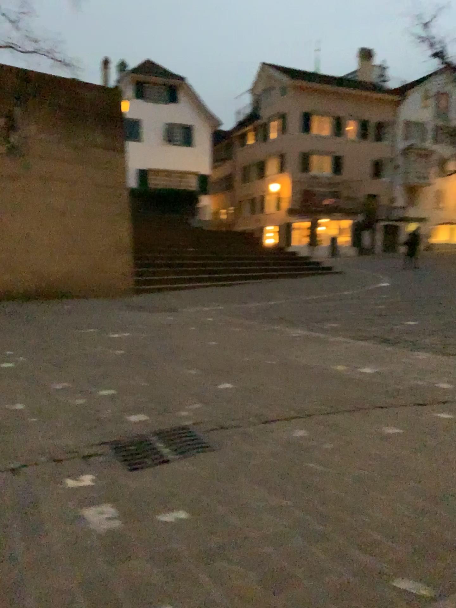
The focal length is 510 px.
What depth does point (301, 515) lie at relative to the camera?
1.74 m

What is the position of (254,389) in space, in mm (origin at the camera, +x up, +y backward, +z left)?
(-631, -3469, -185)

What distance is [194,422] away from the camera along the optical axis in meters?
2.86

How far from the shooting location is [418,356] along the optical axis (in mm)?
4410

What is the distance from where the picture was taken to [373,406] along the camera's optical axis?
10.1 ft

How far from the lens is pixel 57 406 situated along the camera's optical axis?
3072 millimetres

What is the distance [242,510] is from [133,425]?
1.18 meters

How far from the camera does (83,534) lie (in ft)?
5.39

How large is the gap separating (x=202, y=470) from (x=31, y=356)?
2482 millimetres

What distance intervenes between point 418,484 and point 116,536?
45.1 inches

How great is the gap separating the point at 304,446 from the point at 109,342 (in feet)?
8.97

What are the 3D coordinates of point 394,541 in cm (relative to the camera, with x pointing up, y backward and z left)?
(-75, -155, -51)

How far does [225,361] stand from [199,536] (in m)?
2.60

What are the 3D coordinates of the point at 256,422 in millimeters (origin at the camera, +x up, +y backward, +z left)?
(-699, -2824, -164)

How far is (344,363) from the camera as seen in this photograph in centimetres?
416

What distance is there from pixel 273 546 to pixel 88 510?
0.69 m

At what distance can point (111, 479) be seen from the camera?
2119 mm

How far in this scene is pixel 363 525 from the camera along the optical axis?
5.44 feet
